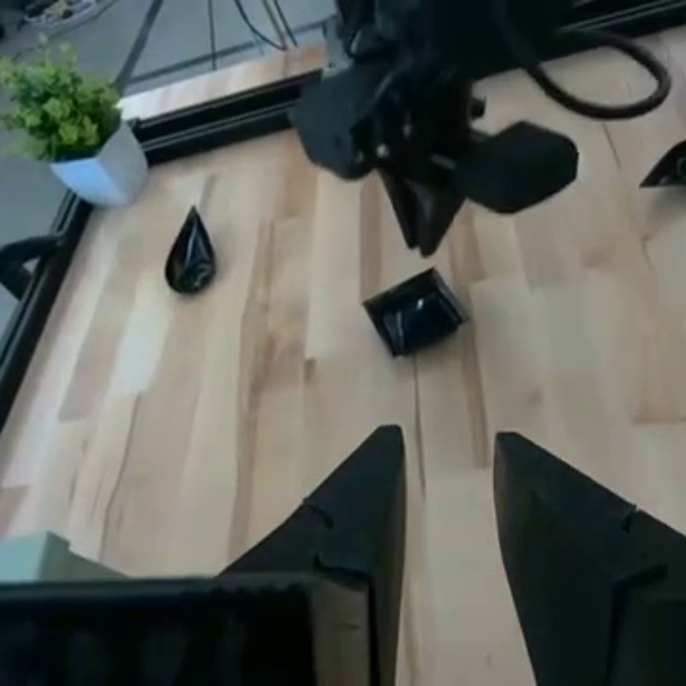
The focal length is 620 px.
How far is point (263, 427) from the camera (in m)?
0.45
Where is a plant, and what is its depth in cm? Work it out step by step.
Pixel: (63, 113)
Edges: (13, 108), (116, 94)
Size in pixels = sqrt((116 - 13)**2 + (108 - 94)**2) = 104 px
Real size ~ 9.6 cm
Depth = focal length * real size / size in pixels = 620 * 9.6 / 104 = 57.2 cm
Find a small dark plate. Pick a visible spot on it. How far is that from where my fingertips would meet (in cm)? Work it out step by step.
Where the fingertips would meet: pixel (455, 456), depth ~ 11.0 cm
Small dark plate: pixel (416, 313), depth ~ 45.3 cm
Forward = object depth - fingertip depth = 45.3 - 11.0 = 34.3 cm
Right of the fingertips ~ 0.3 cm
Down from the fingertips ~ -4.5 cm
Distance = sqrt(forward**2 + right**2 + down**2) = sqrt(34.3**2 + 0.3**2 + (-4.5)**2) = 34.6 cm
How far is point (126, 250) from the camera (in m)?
0.62
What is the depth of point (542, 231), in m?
0.49
